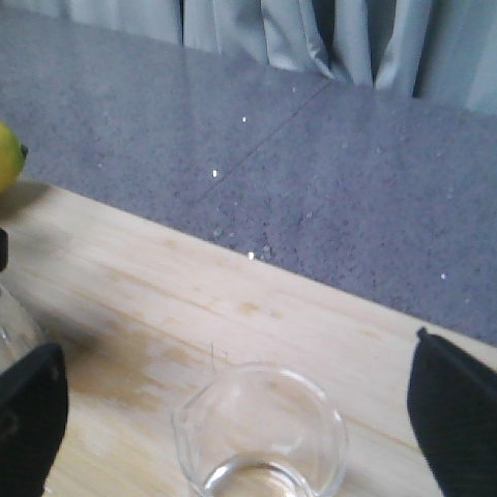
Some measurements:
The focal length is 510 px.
Give me the side offset to the lemon @ (3, 154), measured from the fingertips. I need it in centimeters. Return JSON. Use signs: + is right.
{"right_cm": -14.1}
What distance separates the lemon @ (3, 154) from the camera in centimeters? Return JSON.
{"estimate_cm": 30.5}
